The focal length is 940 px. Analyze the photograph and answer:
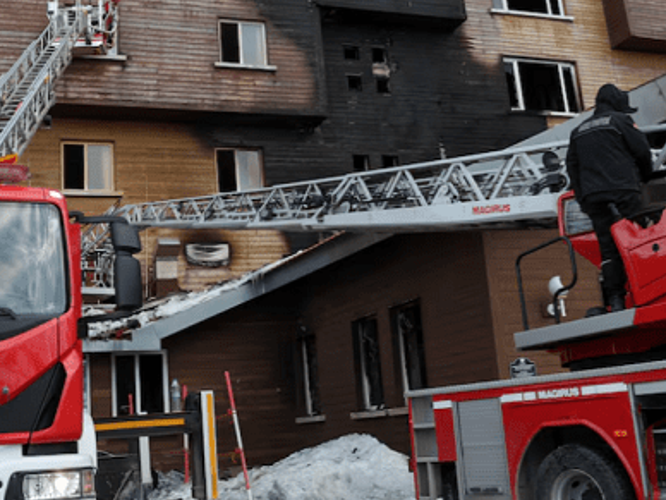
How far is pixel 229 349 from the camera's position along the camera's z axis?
812 inches

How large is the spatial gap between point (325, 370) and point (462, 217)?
7.97 metres

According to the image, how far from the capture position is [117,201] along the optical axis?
20.9 m

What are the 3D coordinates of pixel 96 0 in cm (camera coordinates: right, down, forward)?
(-530, -559, 2061)

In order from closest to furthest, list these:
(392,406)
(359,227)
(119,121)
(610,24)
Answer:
(359,227) < (392,406) < (119,121) < (610,24)

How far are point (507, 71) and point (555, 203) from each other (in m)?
15.5

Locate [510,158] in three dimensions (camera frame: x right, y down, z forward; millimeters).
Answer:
(2177, -1123, 11607)

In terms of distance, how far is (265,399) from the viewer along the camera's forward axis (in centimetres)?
2078

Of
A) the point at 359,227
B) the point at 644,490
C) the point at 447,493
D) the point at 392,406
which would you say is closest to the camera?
the point at 644,490

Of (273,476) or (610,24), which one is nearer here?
(273,476)

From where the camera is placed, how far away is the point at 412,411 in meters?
9.18

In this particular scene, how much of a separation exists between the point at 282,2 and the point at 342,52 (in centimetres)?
217

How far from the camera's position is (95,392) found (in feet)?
63.8

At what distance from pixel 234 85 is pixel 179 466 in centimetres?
857

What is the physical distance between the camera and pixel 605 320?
25.2 feet

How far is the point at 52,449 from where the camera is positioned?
19.6ft

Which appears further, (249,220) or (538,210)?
(249,220)

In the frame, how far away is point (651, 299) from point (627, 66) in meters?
20.7

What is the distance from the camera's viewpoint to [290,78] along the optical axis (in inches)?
876

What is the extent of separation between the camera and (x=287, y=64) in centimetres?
2228

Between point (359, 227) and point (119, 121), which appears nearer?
point (359, 227)

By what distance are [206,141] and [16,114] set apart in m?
5.17

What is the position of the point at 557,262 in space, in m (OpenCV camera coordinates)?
(3.29, 0.16, 14.05)
